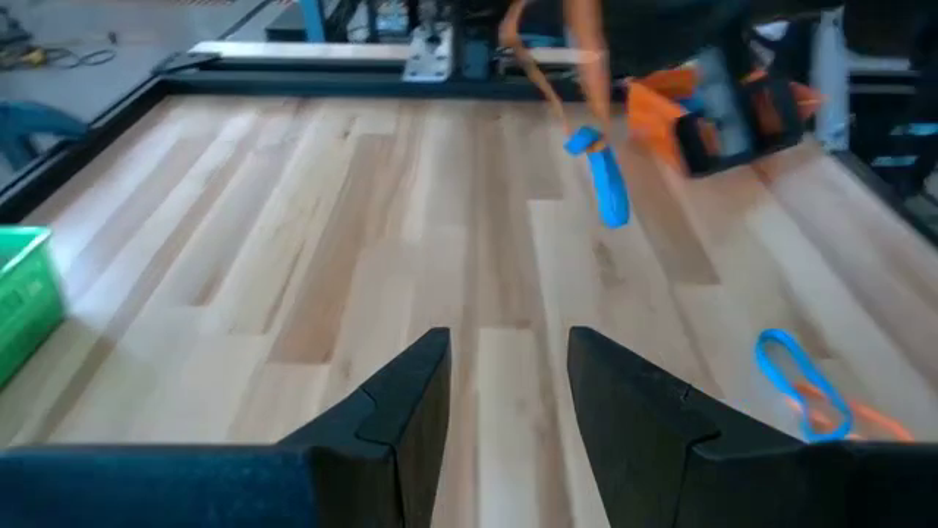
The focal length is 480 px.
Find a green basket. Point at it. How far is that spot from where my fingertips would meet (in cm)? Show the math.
Where the fingertips would meet: pixel (516, 351), depth ≈ 11.0 cm
Green basket: pixel (31, 295), depth ≈ 27.2 cm
Ahead = object depth − fingertip depth = 27.2 − 11.0 = 16.2 cm
Right of the fingertips ≈ -26.5 cm
Down from the fingertips ≈ -0.3 cm
Total distance = √(ahead² + right² + down²) = √(16.2² + (-26.5)² + (-0.3)²) = 31.1 cm
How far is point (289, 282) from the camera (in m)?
0.329
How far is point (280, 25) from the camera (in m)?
1.926
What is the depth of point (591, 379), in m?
0.090
